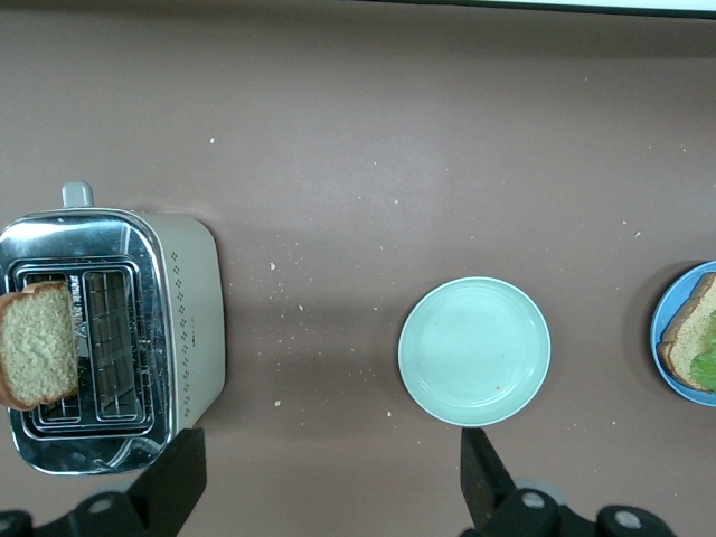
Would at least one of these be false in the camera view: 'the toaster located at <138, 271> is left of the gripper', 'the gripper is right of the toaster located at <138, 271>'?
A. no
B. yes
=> A
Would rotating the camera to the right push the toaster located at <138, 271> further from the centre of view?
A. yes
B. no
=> A
